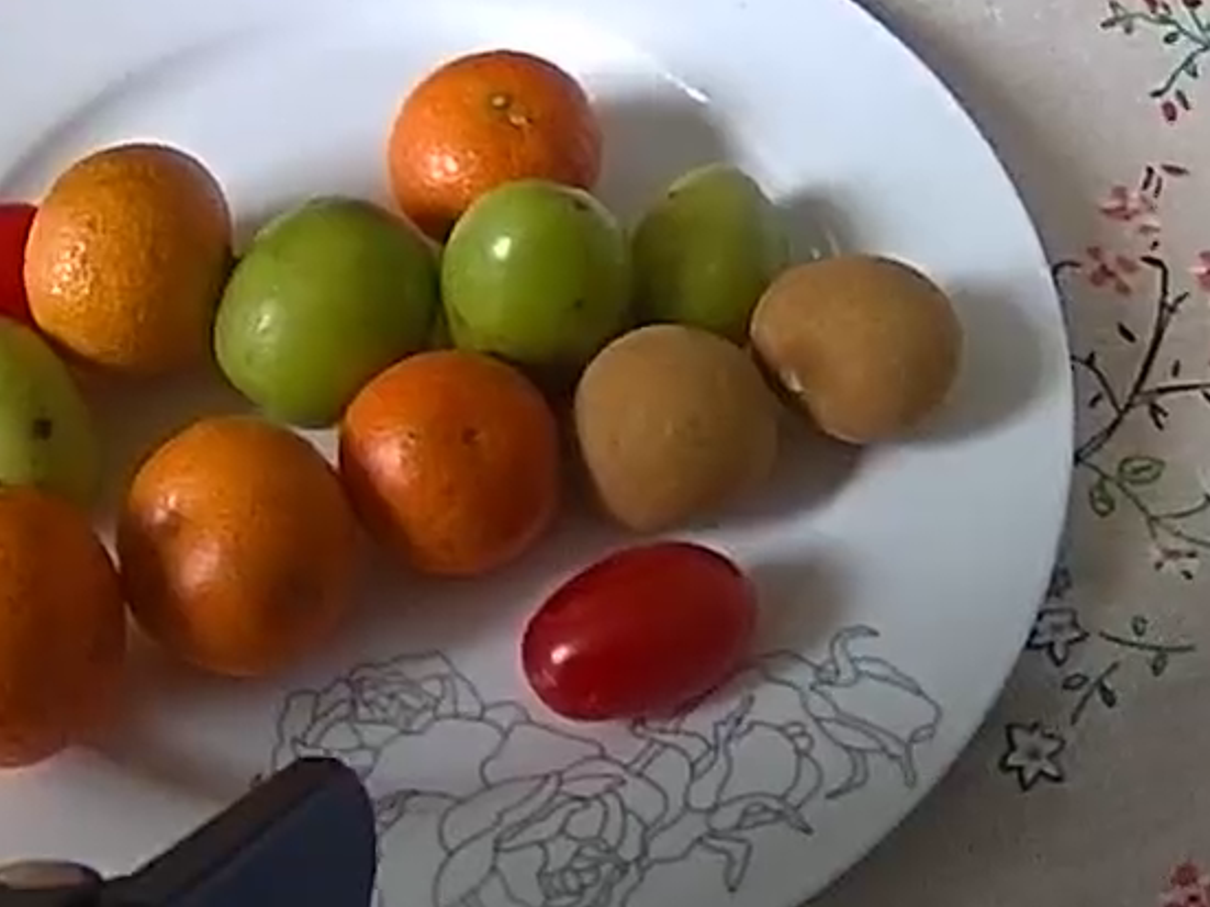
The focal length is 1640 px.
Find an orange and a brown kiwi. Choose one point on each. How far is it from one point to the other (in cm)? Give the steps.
Orange: at (449, 442), depth ≈ 20.4 cm
Brown kiwi: at (864, 343), depth ≈ 22.2 cm
Offset across the image ≈ 5.5 cm
Depth offset = 22.2 − 20.4 = 1.8 cm
Distance = √(offset across the image² + depth offset²) = √(5.5² + 1.8²) = 5.8 cm
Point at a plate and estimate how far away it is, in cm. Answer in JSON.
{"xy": [253, 27], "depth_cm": 26.6}
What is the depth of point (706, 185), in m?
0.239
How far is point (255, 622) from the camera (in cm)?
19.1
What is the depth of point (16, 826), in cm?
18.2
